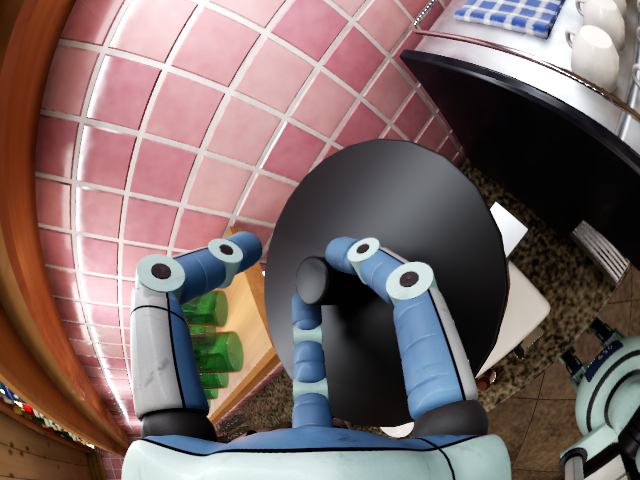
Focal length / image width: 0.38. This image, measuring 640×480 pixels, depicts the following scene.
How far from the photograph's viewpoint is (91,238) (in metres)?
0.291

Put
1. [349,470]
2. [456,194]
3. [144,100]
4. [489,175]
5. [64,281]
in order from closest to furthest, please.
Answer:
[349,470] < [456,194] < [144,100] < [64,281] < [489,175]

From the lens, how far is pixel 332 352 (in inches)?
5.69

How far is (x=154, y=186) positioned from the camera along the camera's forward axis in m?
0.310

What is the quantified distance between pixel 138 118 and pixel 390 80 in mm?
423

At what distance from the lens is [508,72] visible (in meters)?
0.170

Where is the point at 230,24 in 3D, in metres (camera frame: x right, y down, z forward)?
(-0.116, -0.280, 0.209)

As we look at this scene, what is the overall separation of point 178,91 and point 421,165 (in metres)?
0.316

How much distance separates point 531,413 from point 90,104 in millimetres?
2177

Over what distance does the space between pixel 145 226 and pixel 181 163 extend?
13.4cm

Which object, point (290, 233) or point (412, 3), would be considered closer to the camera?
point (290, 233)

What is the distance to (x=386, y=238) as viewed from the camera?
0.130 metres

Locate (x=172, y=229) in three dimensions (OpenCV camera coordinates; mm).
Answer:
(-263, -19, 376)

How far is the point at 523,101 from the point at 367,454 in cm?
31.0

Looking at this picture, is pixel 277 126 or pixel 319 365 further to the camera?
pixel 277 126

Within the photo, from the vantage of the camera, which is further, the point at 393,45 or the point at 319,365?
the point at 393,45

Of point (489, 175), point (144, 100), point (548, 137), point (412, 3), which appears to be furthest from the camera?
point (489, 175)

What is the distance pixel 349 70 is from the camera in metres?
0.328

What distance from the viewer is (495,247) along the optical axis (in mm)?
86

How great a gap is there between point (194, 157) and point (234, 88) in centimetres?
11.9

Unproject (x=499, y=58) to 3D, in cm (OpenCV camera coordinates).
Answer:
(21.9, -22.2, 17.6)

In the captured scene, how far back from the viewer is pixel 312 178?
7.34 inches

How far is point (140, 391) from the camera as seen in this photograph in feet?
0.120
